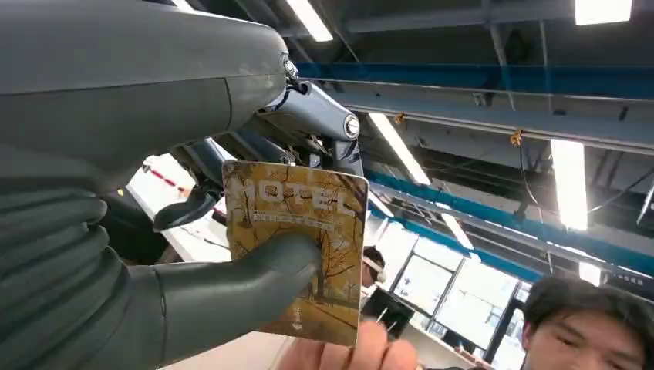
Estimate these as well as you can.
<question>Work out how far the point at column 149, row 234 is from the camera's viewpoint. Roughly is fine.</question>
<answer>Around 33 inches</answer>
